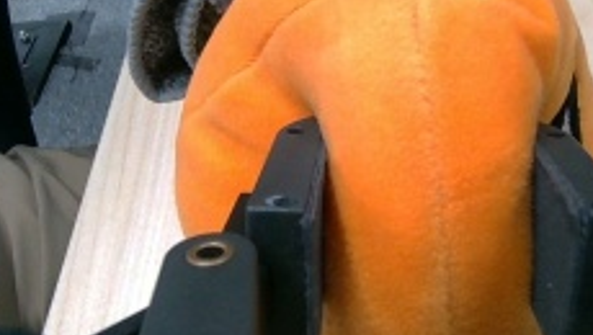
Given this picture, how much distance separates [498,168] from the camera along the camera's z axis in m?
0.080

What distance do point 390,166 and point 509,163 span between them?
0.018m

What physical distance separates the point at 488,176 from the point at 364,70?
0.024m

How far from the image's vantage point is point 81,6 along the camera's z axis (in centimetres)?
153.6

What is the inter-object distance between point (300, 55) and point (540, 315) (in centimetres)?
5.5

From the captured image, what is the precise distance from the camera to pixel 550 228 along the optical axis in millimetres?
76

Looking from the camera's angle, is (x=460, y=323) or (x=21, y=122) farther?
(x=21, y=122)

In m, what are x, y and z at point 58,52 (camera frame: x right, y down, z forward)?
(-0.570, -0.281, 1.408)

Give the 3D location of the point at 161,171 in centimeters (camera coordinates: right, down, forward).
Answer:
(-5.5, 0.1, 24.2)

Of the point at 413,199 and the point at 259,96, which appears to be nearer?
the point at 413,199

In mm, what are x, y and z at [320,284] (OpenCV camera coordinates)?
(4, 17, 85)

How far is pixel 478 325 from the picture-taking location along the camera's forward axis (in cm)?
8.2

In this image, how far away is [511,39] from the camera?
8.4cm

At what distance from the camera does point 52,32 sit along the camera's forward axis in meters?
1.442

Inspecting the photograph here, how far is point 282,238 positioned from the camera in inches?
2.87

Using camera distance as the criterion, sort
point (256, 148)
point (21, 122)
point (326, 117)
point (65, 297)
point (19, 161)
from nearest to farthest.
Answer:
point (326, 117)
point (256, 148)
point (65, 297)
point (19, 161)
point (21, 122)

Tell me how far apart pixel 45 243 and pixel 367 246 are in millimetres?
289

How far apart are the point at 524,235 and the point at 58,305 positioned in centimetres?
17.5

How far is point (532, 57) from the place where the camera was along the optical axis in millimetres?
87

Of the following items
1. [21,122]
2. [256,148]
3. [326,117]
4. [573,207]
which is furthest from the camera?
[21,122]

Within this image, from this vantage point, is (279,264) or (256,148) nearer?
(279,264)

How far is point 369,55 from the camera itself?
84 millimetres

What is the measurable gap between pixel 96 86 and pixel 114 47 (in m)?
0.139
